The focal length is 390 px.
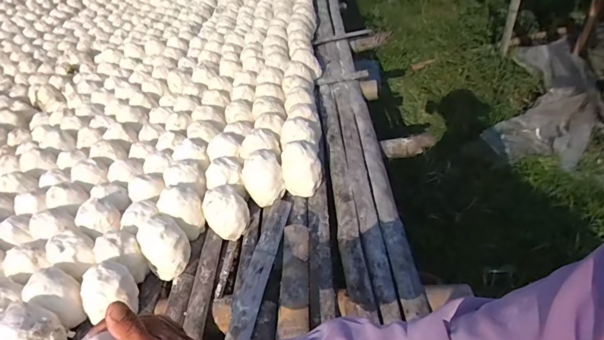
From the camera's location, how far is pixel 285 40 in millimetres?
1211

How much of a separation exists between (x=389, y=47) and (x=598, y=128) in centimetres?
117.4

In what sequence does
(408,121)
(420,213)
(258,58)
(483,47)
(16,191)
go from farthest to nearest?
(483,47) > (408,121) > (420,213) > (258,58) > (16,191)

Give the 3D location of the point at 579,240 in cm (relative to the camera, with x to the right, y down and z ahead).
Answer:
(88.6, 22.6, 123.1)

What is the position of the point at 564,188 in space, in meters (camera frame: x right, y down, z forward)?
(0.962, 0.069, 1.414)

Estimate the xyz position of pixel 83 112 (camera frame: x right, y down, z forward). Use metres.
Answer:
(-0.597, -0.157, 1.056)

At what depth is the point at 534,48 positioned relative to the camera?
6.342ft

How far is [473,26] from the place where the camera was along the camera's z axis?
92.32 inches

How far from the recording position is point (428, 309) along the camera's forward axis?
1.980 ft

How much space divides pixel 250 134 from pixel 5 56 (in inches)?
46.19

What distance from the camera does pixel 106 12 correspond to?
1701mm

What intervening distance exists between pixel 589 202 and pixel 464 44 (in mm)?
1187

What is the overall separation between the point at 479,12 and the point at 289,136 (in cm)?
228.9

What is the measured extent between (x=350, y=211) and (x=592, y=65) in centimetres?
178.7

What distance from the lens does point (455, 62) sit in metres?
2.077

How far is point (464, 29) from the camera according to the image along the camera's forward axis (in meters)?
2.305

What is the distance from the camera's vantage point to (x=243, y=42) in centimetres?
124.3

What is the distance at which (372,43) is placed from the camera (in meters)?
1.307

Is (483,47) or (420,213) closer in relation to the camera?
(420,213)

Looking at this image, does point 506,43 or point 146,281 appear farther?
point 506,43

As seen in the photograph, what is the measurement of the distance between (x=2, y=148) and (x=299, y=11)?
96.7 cm

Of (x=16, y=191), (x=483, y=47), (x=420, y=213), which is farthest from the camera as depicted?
(x=483, y=47)

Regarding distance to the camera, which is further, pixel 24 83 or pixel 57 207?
pixel 24 83
